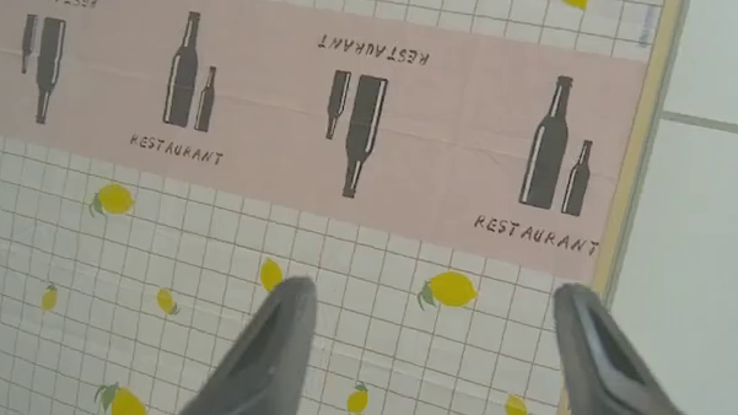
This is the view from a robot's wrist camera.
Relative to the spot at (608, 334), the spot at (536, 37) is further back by 75.1 cm.
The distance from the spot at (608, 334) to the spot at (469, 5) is 84.7 cm.
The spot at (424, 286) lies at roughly 88.4 cm from the camera.
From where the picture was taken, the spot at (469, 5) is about 87.1 cm away.
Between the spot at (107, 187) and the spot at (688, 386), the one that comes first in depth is the spot at (688, 386).
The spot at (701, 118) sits 94.1 cm from the camera.
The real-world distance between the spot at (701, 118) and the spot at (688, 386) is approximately 43.1 cm.
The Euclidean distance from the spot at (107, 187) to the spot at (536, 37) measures 74.2 cm.
